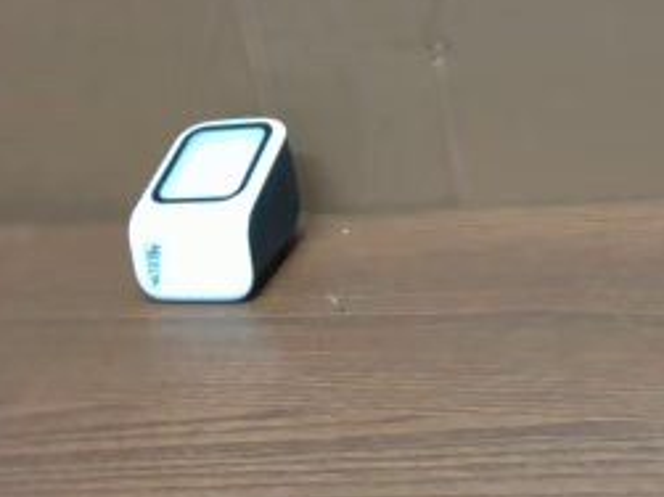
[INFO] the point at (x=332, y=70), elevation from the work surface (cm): 11
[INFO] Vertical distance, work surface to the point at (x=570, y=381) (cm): 0
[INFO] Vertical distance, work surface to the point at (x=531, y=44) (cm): 12
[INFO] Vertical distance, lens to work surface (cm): 26
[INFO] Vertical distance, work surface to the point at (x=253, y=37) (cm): 14
